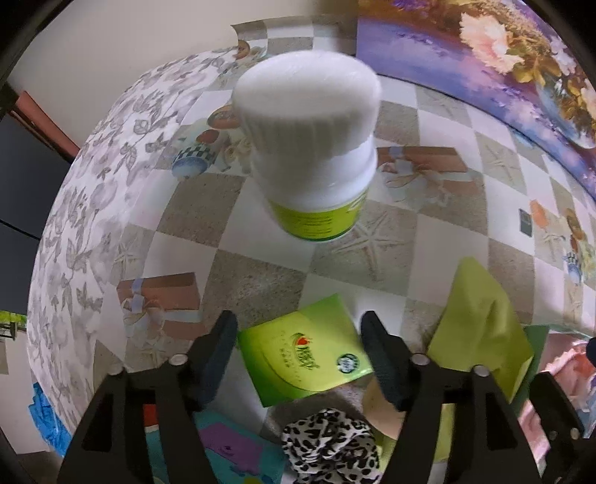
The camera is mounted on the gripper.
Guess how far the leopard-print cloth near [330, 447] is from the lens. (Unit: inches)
~3.7 in
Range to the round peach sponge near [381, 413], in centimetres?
~9.3 cm
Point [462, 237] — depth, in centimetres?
~13.6 cm
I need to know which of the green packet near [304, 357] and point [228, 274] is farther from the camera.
Point [228, 274]
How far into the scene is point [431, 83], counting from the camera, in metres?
~0.171 m
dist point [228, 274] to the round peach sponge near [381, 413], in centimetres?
~12.9 cm
